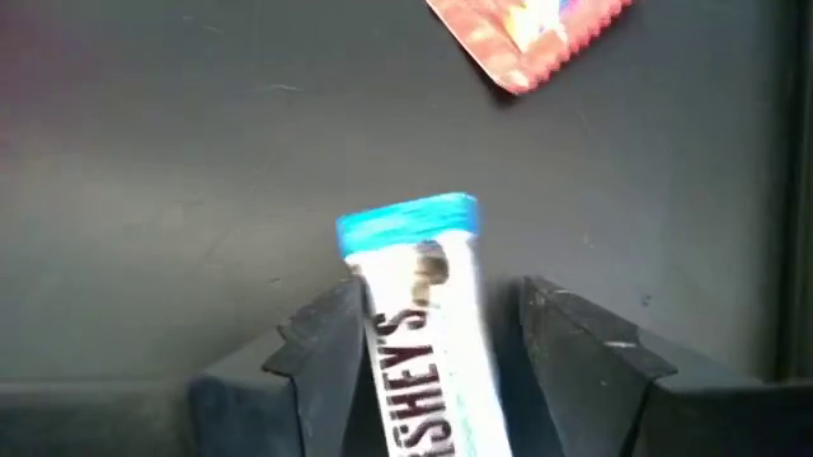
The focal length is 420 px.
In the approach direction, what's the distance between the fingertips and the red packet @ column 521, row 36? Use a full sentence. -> Depth-wise, along the approach, the red packet @ column 521, row 36 lies in front of the fingers by 4.4 cm.
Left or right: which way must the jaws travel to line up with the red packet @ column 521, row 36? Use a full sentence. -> Relative to the end effector, the red packet @ column 521, row 36 falls on the right.
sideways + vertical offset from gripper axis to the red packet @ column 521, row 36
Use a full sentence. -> Aligning the claw with the red packet @ column 521, row 36 in the tool frame takes 2.6 cm right and 6.6 cm up.
